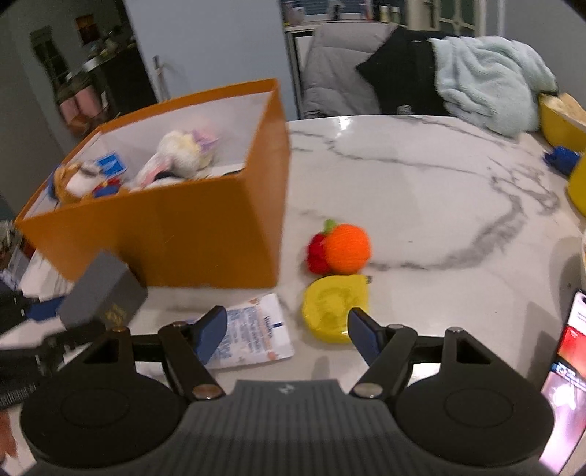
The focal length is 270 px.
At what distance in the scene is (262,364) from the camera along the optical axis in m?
0.20

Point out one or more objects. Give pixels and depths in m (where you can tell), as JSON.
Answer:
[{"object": "grey chair", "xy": [330, 73], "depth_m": 0.692}, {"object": "grey box", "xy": [102, 293], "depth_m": 0.177}, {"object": "marble table", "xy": [422, 183], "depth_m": 0.302}, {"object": "orange box", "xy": [182, 233], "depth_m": 0.188}, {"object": "phone", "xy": [564, 366]}, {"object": "white packet", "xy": [257, 329], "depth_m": 0.206}]

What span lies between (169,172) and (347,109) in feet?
2.08

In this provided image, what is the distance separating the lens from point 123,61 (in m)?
2.08

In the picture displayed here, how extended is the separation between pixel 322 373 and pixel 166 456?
16.7 cm

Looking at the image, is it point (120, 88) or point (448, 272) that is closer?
point (448, 272)

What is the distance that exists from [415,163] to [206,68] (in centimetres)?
163.3

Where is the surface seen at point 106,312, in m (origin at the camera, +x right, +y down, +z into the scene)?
(-0.147, 0.053, 0.180)

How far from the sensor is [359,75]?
65.2 cm

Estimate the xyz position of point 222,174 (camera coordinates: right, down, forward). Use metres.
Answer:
(-0.093, -0.101, 0.364)

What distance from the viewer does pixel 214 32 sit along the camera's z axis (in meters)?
1.23

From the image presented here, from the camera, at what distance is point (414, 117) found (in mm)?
417

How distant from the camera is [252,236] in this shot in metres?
0.19

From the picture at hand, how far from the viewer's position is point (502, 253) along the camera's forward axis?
221mm

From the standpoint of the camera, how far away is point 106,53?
191.2 cm

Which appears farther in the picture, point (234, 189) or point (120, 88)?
point (120, 88)

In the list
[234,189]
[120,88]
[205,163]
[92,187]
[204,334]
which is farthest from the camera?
[120,88]

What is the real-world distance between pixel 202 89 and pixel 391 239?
1.76 m
